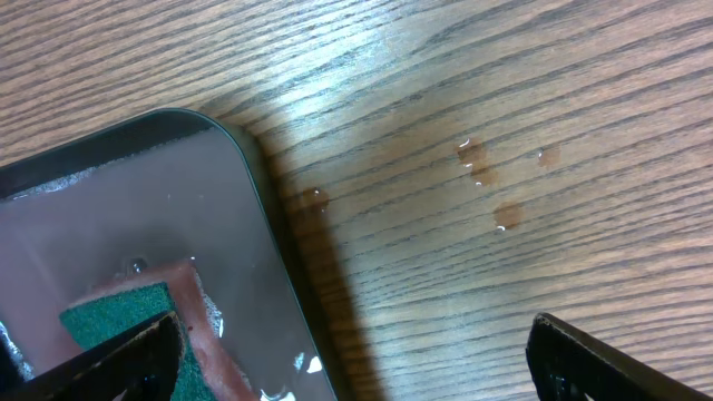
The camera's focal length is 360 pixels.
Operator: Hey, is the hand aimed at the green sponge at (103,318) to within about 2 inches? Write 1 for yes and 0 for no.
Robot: 0
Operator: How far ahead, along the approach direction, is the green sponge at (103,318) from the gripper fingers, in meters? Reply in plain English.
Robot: Only counting the approach direction, the green sponge at (103,318) is forward of the fingertip plane by 0.054 meters.
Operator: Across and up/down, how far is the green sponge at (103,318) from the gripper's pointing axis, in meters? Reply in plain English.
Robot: In the gripper's own frame, pointing the fingers straight at the green sponge at (103,318) calls for a shift of 0.115 meters to the left and 0.047 meters down.
